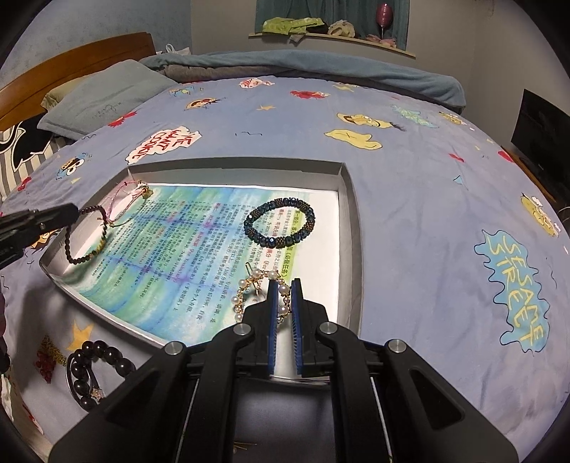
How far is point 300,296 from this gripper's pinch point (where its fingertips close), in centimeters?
2.6

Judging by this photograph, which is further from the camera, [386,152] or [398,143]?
[398,143]

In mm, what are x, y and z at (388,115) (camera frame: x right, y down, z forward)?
(284, -314, 471)

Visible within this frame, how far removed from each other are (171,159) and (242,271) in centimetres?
26.5

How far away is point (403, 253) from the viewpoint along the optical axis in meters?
0.167

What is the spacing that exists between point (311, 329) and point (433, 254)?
5.94 inches

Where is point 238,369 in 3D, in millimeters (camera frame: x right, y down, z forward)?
(-15, 47, 65)

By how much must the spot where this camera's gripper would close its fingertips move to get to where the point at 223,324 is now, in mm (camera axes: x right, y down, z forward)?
(-39, 23, 1)

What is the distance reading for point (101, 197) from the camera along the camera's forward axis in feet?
0.703

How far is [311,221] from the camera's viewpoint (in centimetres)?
19.3

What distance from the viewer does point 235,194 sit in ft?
0.749

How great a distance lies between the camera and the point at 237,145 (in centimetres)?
33.0

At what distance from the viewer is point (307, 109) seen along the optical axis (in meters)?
0.472

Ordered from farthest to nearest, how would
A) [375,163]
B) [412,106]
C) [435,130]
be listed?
[412,106] > [435,130] > [375,163]

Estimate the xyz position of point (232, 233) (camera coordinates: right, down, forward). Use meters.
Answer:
(-0.043, -0.001, 0.190)

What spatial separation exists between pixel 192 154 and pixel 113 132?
0.409 meters

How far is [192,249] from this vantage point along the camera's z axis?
0.587 ft

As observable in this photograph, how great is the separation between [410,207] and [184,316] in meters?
0.239

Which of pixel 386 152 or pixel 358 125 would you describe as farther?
pixel 358 125

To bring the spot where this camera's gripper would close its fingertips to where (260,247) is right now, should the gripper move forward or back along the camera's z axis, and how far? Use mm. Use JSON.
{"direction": "forward", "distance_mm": 48}

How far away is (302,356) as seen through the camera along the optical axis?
7.0 cm

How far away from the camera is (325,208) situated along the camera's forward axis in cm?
20.6

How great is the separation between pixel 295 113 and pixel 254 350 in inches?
19.34

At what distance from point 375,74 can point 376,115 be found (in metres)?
0.584

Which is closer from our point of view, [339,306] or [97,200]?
[339,306]

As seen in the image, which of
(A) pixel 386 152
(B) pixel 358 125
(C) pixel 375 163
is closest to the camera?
(C) pixel 375 163

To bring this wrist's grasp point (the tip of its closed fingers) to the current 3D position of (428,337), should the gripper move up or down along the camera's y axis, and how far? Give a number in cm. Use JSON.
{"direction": "down", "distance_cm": 3.6}
